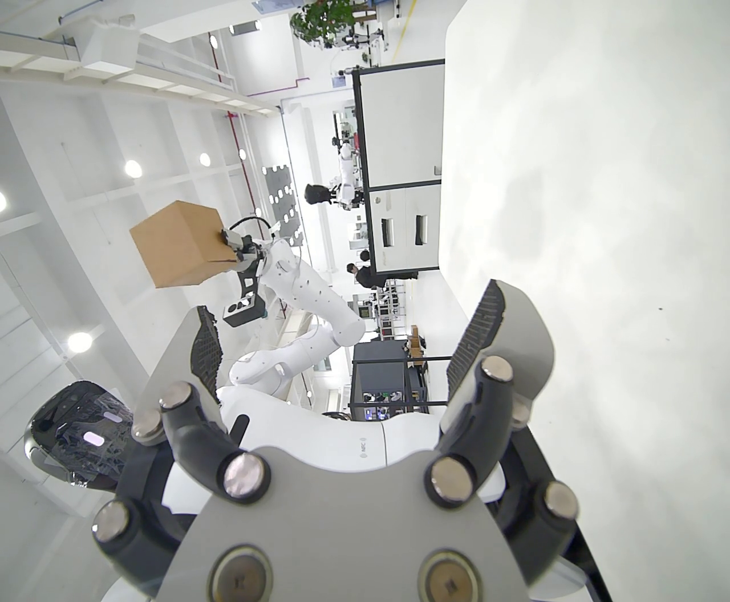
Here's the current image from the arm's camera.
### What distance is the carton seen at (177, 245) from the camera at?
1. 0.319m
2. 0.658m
1

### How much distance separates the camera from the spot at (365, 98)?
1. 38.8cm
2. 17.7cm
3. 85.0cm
3

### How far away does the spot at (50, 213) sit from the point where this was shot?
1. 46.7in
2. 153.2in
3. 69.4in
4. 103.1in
4

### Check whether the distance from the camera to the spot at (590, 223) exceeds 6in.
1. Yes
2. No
1

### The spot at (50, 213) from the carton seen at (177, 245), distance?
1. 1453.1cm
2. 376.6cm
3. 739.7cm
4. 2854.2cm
2

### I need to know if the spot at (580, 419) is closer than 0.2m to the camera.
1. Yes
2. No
2

